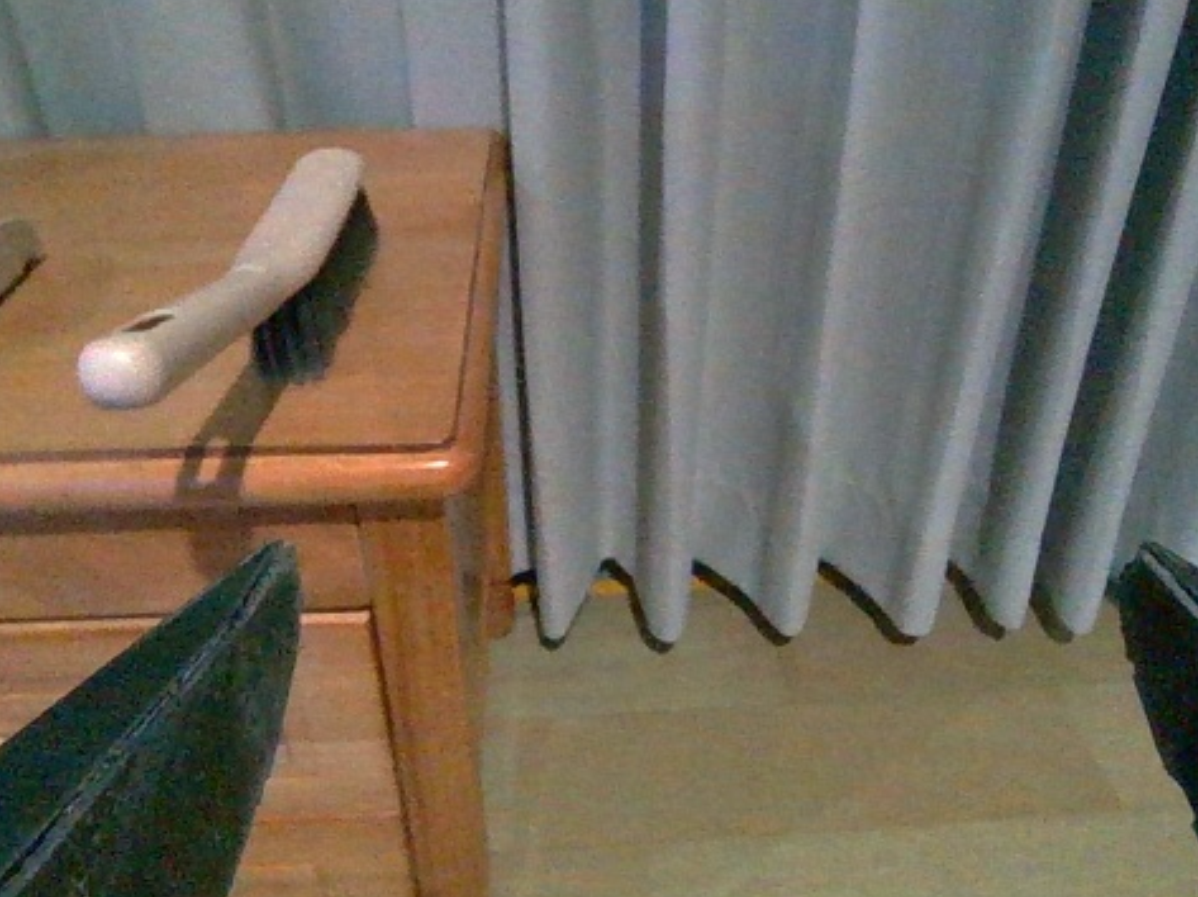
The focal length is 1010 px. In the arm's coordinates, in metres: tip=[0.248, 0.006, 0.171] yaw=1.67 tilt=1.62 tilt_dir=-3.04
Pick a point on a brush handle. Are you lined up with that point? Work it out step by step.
Brush handle: at (132, 366)
Going straight down, the gripper lands: below the picture
Error right in the picture ≈ -0.148 m
Error up in the picture ≈ 0.170 m
Picture right, in the arm's axes = (cos(yaw), sin(yaw)) = (cos(1.67), sin(1.67)) = (-0.099, 0.995)
Picture up, in the arm's axes = (-sin(yaw), cos(yaw)) = (-0.995, -0.099)
Move = error right · picture right + error up · picture up = -0.148 · (-0.099, 0.995) + 0.170 · (-0.995, -0.099) = (-0.154, -0.164) m
Target = tip + move = (0.248, 0.006) + (-0.154, -0.164) = (0.094, -0.158) m
Length of the move = √((-0.154)² + (-0.164)²) = 0.225 m
Lined up (within 0.02 m)? 0.225 ≥ 0.02, so no
